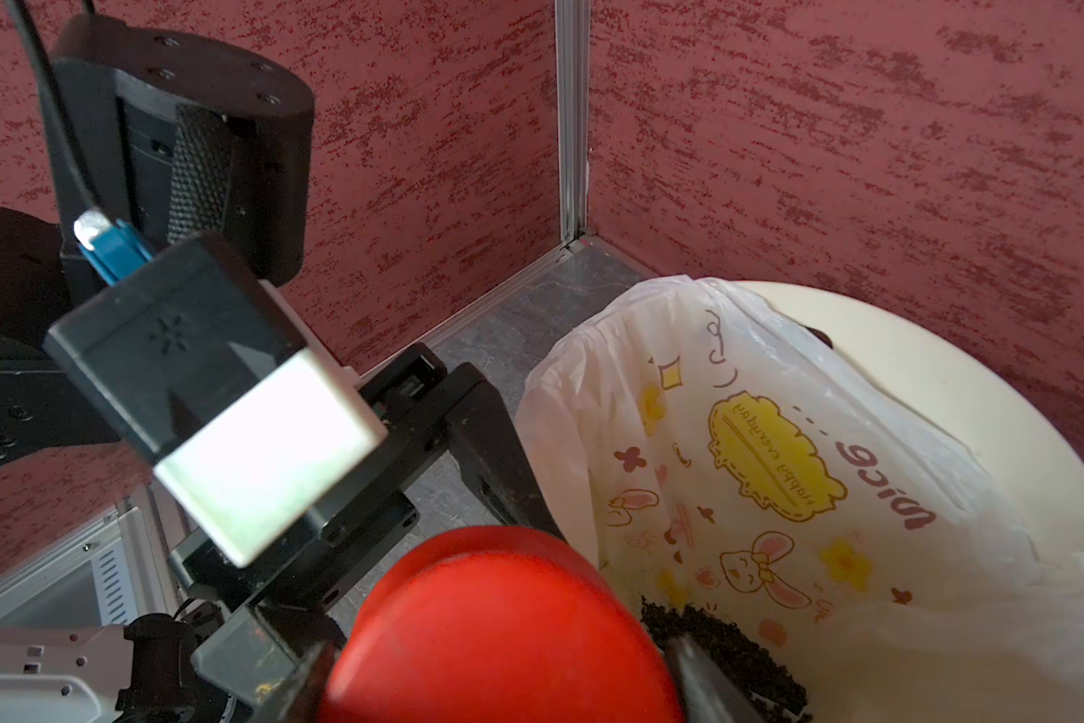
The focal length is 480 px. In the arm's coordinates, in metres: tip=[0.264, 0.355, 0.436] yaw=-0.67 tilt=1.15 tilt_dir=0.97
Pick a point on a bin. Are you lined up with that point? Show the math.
Bin: pixel (973, 370)
Spot straight below the gripper: (498, 676)
Offset right in the image ~ 0.240 m
Offset up in the image ~ 0.159 m
Image right, in the arm's axes = (cos(yaw), sin(yaw)) = (cos(-0.67), sin(-0.67)) = (0.784, -0.621)
Image up, in the arm's axes = (-sin(yaw), cos(yaw)) = (0.621, 0.784)
Move = offset right * image right + offset up * image up = 0.240 * (0.784, -0.621) + 0.159 * (0.621, 0.784) = (0.287, -0.024) m
New position = tip + move = (0.264, 0.355) + (0.287, -0.024) = (0.551, 0.331) m
Distance to move = sqrt(0.287**2 + (-0.024)**2) = 0.288 m
Lined up (within 0.02 m)? 0.288 >= 0.02, so no
